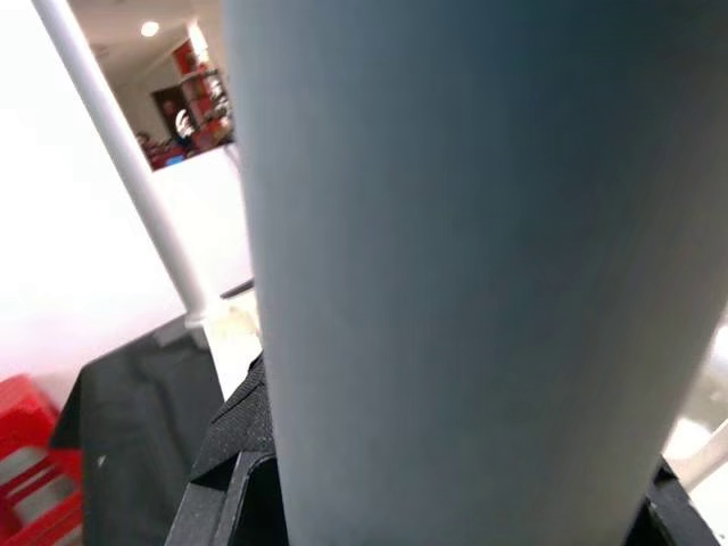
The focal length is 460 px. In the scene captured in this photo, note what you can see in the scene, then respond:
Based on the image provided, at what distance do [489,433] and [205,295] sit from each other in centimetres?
52.7

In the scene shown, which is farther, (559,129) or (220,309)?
(220,309)

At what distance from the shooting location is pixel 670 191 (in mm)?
41

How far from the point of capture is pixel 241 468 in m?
0.064

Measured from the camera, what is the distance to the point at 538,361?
47mm

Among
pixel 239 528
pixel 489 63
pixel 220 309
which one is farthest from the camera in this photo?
pixel 220 309

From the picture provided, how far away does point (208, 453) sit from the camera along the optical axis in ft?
0.220

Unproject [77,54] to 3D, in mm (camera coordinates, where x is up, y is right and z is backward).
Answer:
(211, -282, -445)

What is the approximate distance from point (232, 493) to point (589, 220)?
56 mm

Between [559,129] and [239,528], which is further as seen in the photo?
[239,528]

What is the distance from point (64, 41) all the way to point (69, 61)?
19mm

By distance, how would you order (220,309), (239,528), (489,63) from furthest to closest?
1. (220,309)
2. (239,528)
3. (489,63)

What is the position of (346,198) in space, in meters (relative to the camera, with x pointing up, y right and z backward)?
(0.007, -0.002, -0.045)

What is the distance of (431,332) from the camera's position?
1.85 inches

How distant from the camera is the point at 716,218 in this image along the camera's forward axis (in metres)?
0.044

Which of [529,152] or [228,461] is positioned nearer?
[529,152]

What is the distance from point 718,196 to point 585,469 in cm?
3.4

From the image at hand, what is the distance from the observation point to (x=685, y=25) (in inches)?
1.45

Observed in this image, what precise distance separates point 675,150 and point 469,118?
0.061 feet

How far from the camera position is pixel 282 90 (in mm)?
45

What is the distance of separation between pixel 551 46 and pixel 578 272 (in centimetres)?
2.0

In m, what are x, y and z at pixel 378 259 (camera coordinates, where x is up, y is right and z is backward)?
(0.001, 0.001, -0.046)

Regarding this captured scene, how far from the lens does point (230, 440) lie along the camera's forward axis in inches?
2.67
